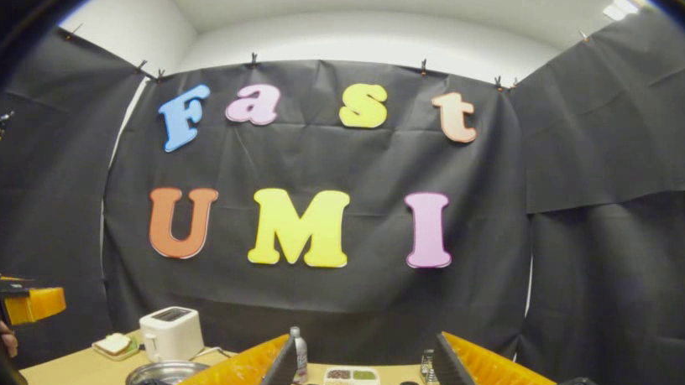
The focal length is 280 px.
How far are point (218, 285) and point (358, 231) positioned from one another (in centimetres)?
58.7

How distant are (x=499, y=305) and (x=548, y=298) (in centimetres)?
20.5

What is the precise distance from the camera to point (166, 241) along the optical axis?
2.967 feet

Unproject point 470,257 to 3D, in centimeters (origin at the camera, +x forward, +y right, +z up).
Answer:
(91.0, 48.5, -26.5)

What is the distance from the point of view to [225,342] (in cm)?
81.3

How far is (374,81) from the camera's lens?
4.032 ft

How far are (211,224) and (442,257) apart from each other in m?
0.886

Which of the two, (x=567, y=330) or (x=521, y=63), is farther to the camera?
(x=521, y=63)

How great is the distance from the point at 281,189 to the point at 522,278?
40.89 inches

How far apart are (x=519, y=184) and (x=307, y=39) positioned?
141.5 centimetres

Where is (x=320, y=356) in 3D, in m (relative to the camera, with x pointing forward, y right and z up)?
(0.812, -0.096, -0.673)

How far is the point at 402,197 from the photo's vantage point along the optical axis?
101.7 centimetres

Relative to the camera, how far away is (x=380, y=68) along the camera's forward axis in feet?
4.133

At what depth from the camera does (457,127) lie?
3.620 feet

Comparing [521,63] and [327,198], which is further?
[521,63]

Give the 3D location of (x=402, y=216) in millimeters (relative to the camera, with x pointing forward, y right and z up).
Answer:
(985, 223, -100)

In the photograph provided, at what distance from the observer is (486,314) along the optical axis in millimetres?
817

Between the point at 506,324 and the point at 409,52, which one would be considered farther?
the point at 409,52

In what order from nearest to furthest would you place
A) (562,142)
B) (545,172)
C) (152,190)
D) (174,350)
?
(174,350)
(562,142)
(545,172)
(152,190)

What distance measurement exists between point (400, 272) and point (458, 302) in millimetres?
264

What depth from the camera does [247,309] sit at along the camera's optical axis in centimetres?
86.6

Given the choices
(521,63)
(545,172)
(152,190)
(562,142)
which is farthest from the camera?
(521,63)

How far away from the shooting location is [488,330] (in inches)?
31.26
